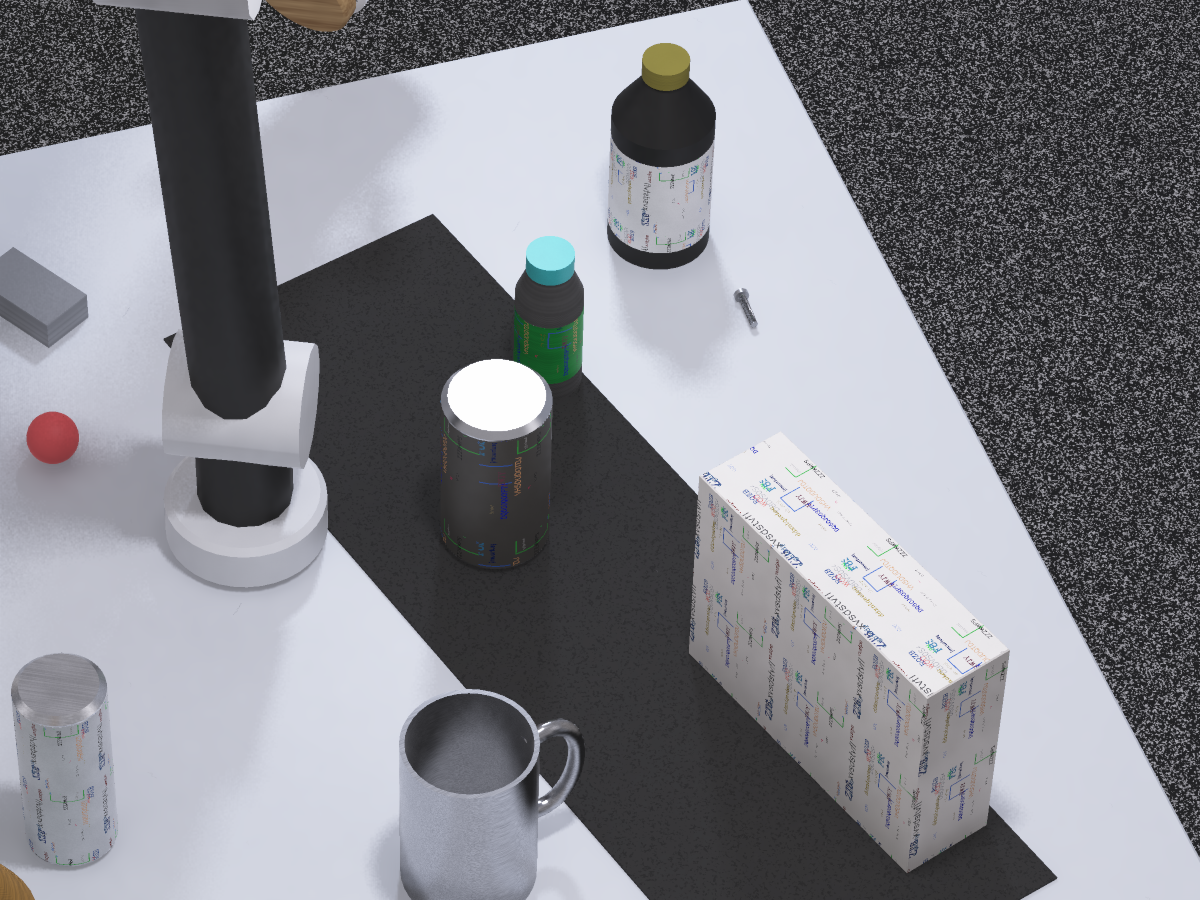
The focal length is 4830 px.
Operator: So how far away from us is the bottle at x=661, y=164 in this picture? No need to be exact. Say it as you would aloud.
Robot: three hundred three centimetres
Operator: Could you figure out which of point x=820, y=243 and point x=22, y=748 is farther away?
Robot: point x=820, y=243
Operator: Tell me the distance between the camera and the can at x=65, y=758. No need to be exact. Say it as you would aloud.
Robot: two hundred sixty-eight centimetres
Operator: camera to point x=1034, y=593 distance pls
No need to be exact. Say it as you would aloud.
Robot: two hundred ninety-two centimetres
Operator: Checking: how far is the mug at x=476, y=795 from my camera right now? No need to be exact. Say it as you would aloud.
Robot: two hundred sixty-six centimetres
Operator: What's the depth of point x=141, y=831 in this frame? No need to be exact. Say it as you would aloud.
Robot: two hundred seventy-eight centimetres
